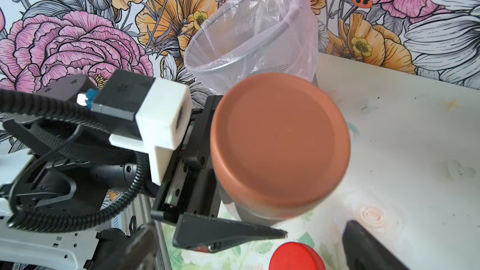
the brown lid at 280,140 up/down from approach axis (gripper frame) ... up: 33 mm
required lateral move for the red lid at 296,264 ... right
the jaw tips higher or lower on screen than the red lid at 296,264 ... higher
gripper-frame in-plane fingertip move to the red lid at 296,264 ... right: 56 mm, down: 179 mm
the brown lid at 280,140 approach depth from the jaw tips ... 21 mm
